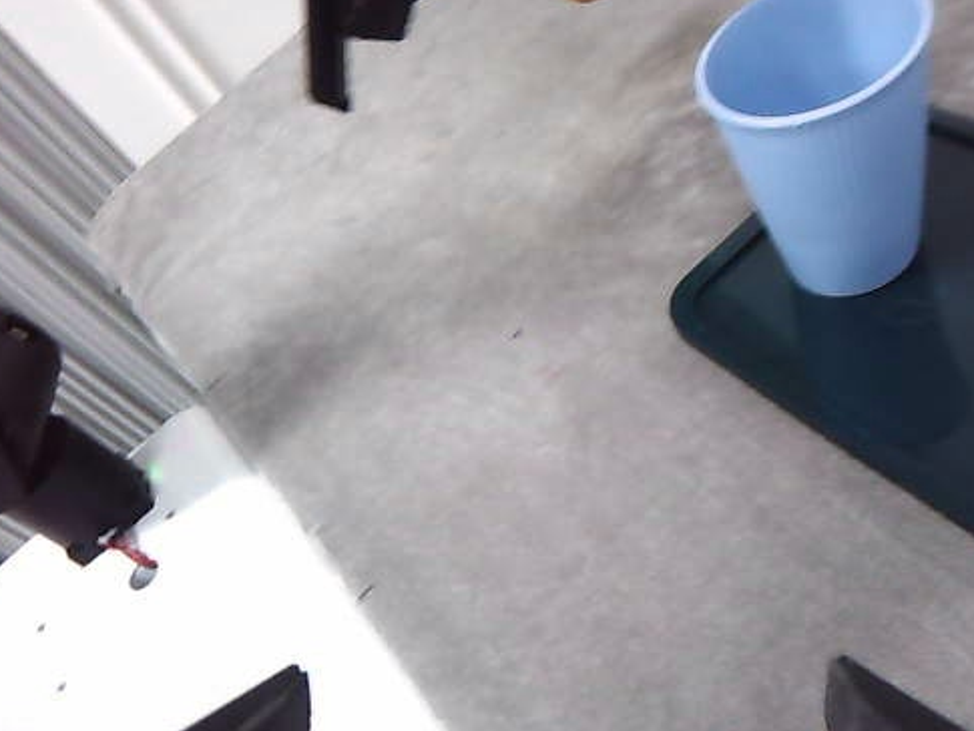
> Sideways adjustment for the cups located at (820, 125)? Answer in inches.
right by 3 in
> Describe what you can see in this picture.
A light blue cup stands on a dark tray on a grey, fabric-like surface, with black robot parts visible around the edges.
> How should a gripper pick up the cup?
Gently, by its sides or rim.
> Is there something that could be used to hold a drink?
Yes, there is a cup.
